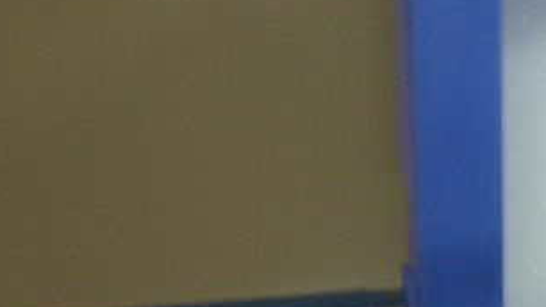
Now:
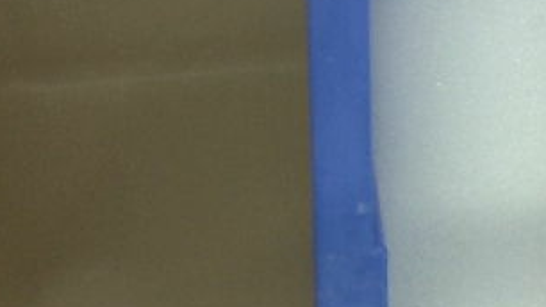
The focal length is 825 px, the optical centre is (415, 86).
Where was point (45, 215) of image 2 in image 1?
out of view
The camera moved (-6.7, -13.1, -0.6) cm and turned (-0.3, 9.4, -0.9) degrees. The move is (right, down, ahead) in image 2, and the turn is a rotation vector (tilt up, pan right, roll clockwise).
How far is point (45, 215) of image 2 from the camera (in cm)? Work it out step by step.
In image 1: out of view, so can't triangulate
Estimated depth ≈ 29.5 cm
